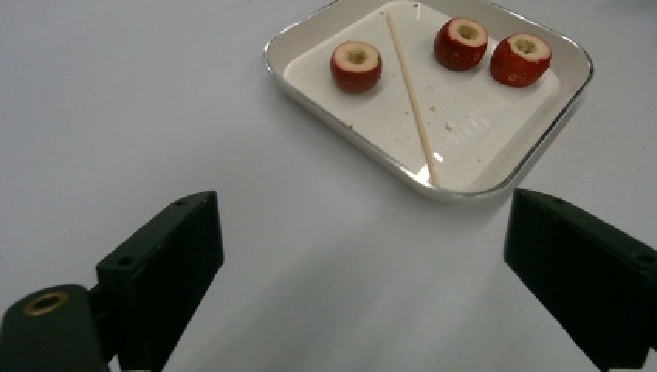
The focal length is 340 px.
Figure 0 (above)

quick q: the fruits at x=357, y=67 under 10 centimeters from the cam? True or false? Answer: False
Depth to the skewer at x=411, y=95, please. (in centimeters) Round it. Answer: The camera sees the skewer at x=411, y=95 at a depth of 19 centimeters.
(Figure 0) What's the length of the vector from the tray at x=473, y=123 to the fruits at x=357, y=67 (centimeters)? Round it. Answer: As the crow flies, the tray at x=473, y=123 to the fruits at x=357, y=67 is 7 centimeters.
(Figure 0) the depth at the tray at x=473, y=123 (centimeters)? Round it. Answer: The estimated depth of the tray at x=473, y=123 from the camera is 19 centimeters.
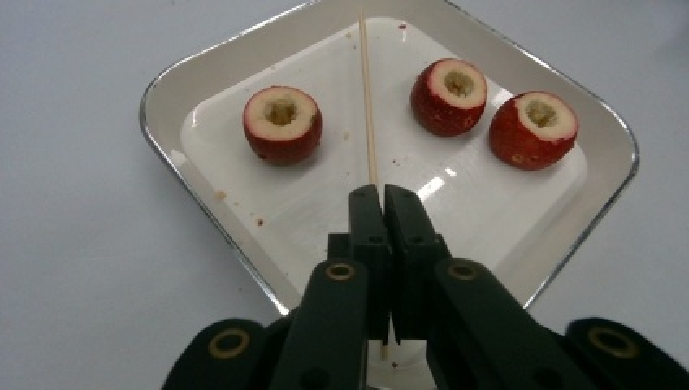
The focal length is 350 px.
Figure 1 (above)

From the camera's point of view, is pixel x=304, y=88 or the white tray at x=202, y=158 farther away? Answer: From the camera's viewpoint, the farther of the white tray at x=202, y=158 and pixel x=304, y=88 is pixel x=304, y=88.
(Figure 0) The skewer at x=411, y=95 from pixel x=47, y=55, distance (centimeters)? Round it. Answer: The direct distance between the skewer at x=411, y=95 and pixel x=47, y=55 works out to 23 centimeters.
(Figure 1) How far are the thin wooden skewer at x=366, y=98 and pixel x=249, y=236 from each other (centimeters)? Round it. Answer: The 3D distance between the thin wooden skewer at x=366, y=98 and pixel x=249, y=236 comes to 8 centimeters.
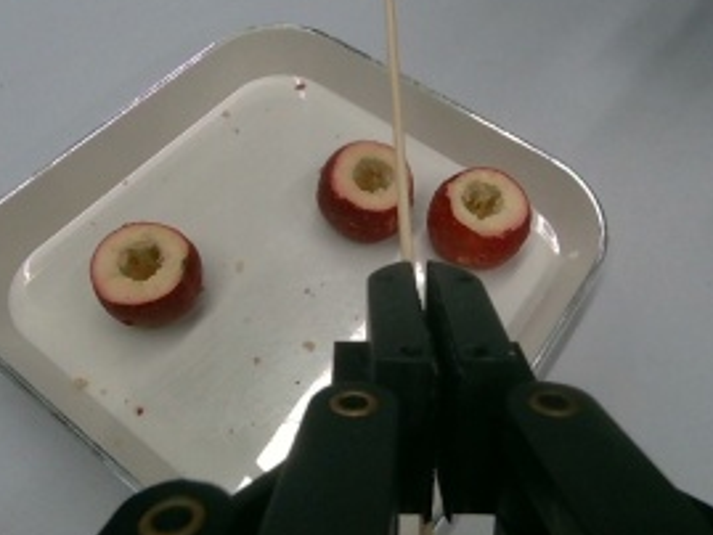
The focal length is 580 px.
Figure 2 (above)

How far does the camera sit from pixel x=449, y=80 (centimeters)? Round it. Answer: The camera sees pixel x=449, y=80 at a depth of 23 centimeters.
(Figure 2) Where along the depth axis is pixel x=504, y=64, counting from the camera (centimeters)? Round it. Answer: Seen from the camera, pixel x=504, y=64 lies at a depth of 24 centimeters.
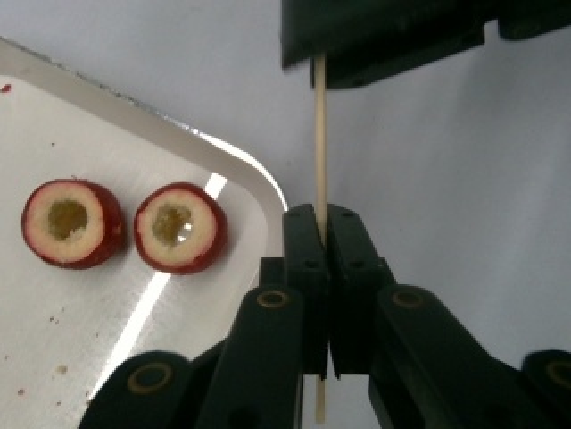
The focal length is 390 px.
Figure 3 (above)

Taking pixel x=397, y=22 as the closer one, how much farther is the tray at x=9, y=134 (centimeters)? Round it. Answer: Relative to the camera, the tray at x=9, y=134 is deeper than pixel x=397, y=22 by 6 centimeters.
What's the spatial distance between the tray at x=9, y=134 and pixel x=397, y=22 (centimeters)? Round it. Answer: As the crow flies, the tray at x=9, y=134 to pixel x=397, y=22 is 14 centimeters.
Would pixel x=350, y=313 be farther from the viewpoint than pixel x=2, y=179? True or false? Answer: False
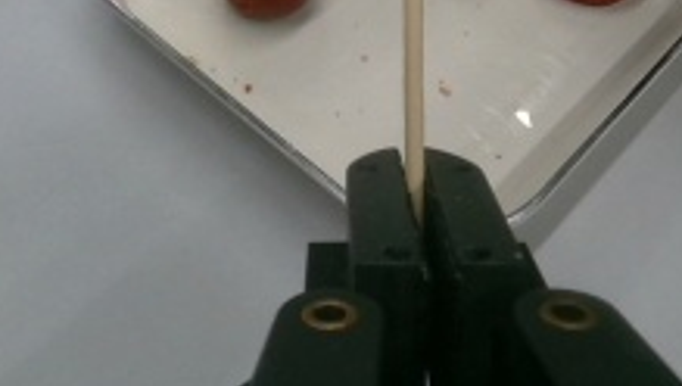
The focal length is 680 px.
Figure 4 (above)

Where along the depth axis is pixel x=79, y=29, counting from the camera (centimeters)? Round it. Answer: The scene depth at pixel x=79, y=29 is 19 centimeters.
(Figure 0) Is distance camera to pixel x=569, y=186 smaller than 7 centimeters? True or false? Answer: False
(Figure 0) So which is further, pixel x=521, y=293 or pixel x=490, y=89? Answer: Of pixel x=521, y=293 and pixel x=490, y=89, the one farther from the camera is pixel x=490, y=89.
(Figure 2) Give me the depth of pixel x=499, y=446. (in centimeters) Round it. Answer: The camera sees pixel x=499, y=446 at a depth of 7 centimeters.
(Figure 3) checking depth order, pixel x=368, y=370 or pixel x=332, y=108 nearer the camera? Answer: The nearer to the camera, of pixel x=368, y=370 and pixel x=332, y=108, is pixel x=368, y=370.
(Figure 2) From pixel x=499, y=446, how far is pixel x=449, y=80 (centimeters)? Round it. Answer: The 3D distance between pixel x=499, y=446 and pixel x=449, y=80 comes to 19 centimeters.
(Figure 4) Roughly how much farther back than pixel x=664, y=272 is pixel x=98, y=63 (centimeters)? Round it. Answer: Relative to pixel x=664, y=272, pixel x=98, y=63 is further back by 3 centimeters.
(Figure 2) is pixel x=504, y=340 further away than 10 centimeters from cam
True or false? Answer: False
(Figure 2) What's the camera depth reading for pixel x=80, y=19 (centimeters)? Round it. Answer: Measured from the camera, pixel x=80, y=19 is 24 centimeters away.
